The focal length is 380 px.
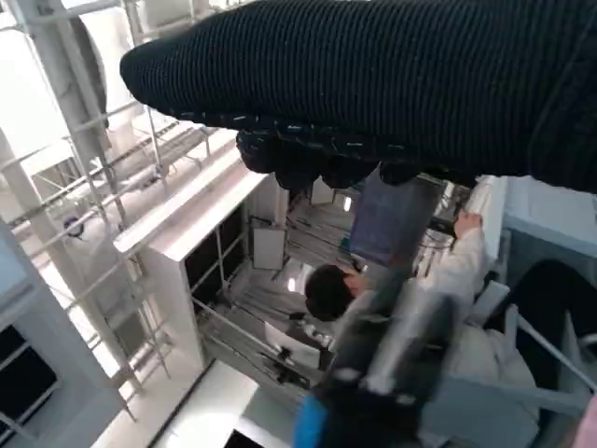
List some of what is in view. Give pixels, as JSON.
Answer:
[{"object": "person", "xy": [328, 293]}]

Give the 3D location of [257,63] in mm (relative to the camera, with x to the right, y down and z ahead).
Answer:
(-8, -31, 74)

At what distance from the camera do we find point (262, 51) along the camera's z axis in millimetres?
74

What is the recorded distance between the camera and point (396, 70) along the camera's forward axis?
0.214 ft

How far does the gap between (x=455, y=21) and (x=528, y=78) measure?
15 millimetres

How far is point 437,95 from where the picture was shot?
0.06m

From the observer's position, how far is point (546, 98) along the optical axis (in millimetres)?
56

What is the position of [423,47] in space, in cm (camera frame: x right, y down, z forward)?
(2.1, -3.0, 6.3)

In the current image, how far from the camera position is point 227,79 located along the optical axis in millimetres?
78

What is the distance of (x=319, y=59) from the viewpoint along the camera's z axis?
69 mm

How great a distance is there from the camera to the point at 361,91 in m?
0.07

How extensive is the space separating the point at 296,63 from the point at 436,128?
0.094ft

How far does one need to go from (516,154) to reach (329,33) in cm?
3.9

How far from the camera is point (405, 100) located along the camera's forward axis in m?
0.07
